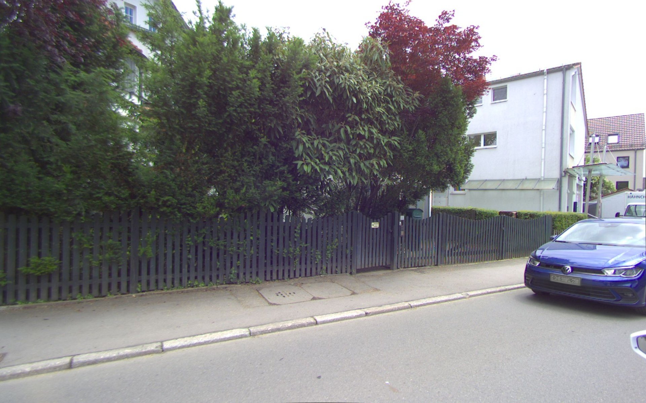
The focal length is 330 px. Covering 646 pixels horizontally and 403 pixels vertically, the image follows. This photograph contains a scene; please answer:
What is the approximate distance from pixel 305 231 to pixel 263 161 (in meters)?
1.70

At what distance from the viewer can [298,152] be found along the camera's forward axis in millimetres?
6030

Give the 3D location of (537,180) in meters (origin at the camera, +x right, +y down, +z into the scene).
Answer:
(11.86, -1.25, 18.56)

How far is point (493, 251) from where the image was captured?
390 inches

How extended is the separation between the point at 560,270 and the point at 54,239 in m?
8.14

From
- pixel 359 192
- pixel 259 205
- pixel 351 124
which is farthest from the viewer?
pixel 359 192

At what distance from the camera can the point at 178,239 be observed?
5723 millimetres

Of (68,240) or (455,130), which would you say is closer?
(68,240)

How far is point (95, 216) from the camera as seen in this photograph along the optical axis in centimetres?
498

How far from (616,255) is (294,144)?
547cm

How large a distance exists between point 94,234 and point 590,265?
7.96 metres

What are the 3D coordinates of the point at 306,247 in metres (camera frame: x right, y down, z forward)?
(-0.38, 0.86, 6.80)

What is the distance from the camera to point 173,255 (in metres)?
5.49

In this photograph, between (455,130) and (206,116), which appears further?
(455,130)

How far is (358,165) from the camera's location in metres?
6.66

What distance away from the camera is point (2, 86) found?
3.92 m

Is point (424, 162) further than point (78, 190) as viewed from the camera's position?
Yes

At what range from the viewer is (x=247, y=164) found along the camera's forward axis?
5.67 meters

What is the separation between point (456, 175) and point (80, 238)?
783 centimetres

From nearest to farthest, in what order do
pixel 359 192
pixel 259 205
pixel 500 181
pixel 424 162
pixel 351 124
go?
pixel 259 205, pixel 351 124, pixel 424 162, pixel 359 192, pixel 500 181

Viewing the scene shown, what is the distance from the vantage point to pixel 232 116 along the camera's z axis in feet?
17.1

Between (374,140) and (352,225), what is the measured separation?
1.81 metres

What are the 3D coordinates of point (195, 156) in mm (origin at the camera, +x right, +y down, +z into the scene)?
(-2056, -724, 5251)
